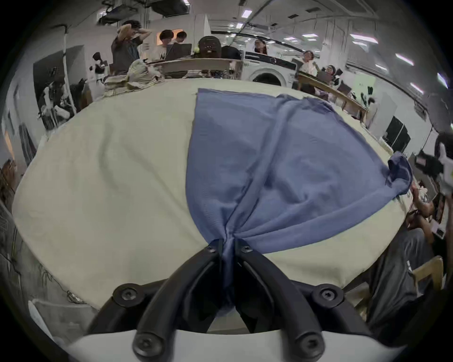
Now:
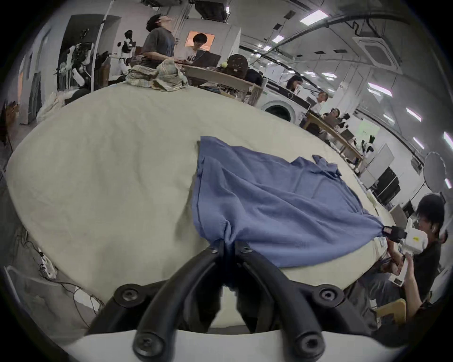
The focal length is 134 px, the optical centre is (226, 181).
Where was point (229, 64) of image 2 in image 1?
[201, 47]
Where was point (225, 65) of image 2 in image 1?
[197, 50]
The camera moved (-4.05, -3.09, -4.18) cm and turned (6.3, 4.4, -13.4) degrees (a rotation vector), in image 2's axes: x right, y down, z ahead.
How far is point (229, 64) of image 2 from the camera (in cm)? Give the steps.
In image 1: (201, 47)
Lens distortion: too large to triangulate
Depth by eye ~ 100.1 cm
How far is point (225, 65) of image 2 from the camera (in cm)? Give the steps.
In image 1: (197, 50)
Lens distortion: too large to triangulate
Depth by eye ~ 102.2 cm
